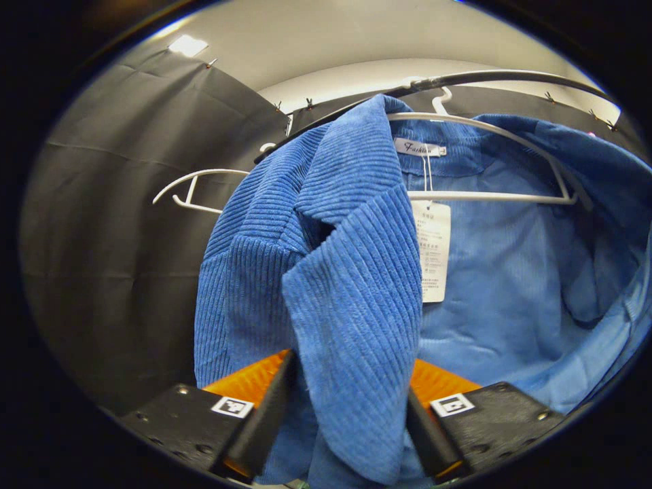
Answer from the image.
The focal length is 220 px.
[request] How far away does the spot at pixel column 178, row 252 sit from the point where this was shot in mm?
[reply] about 559 mm
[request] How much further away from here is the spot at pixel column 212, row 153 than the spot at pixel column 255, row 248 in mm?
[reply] about 548 mm
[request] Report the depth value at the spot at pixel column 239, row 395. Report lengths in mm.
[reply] about 66 mm
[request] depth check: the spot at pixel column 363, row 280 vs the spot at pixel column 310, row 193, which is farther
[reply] the spot at pixel column 310, row 193
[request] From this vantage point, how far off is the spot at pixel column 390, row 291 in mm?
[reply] about 89 mm
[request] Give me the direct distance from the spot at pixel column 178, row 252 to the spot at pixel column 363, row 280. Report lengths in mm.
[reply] about 664 mm
